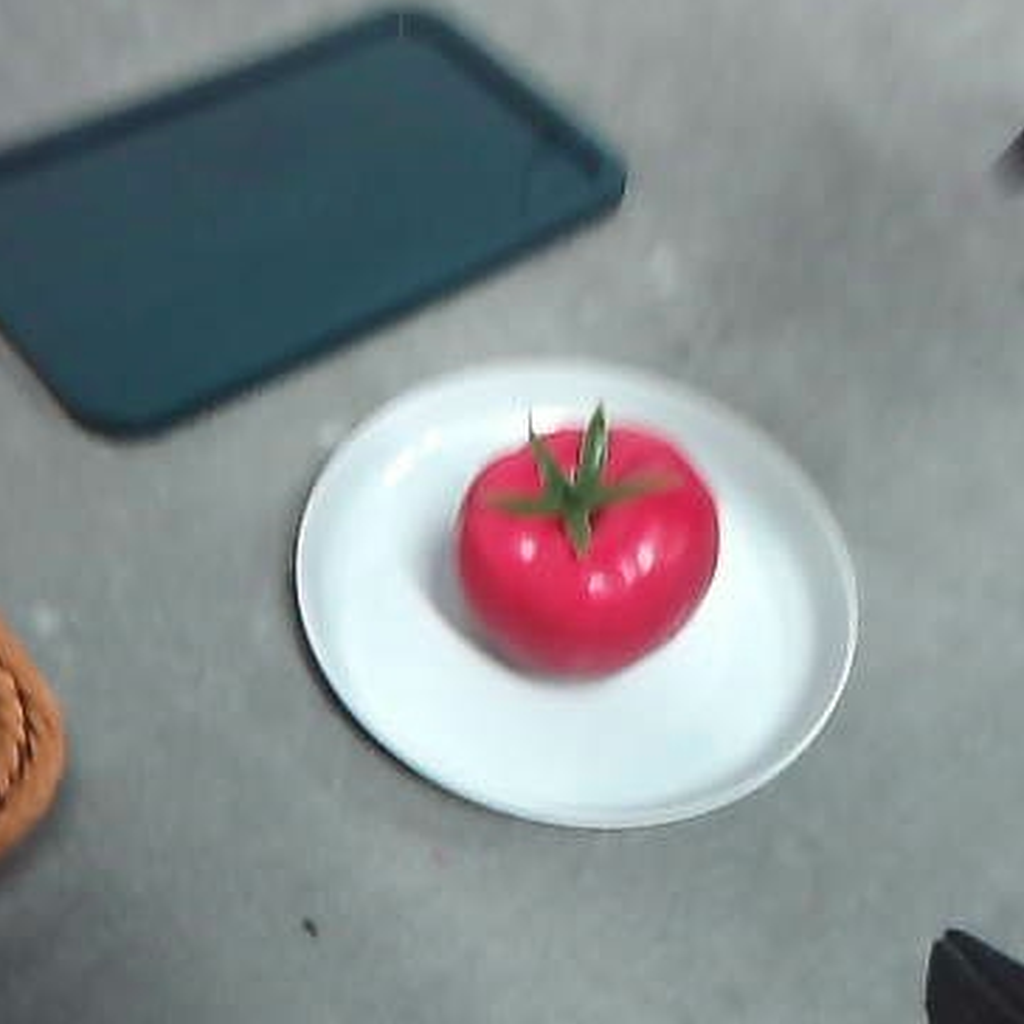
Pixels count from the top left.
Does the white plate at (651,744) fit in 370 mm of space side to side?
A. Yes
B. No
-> A
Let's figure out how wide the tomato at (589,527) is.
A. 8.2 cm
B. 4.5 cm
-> A
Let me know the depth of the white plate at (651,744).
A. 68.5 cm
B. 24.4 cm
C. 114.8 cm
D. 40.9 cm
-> D
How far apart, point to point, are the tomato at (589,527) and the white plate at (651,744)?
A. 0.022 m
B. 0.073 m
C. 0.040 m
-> B
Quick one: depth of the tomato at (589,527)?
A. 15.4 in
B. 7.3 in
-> A
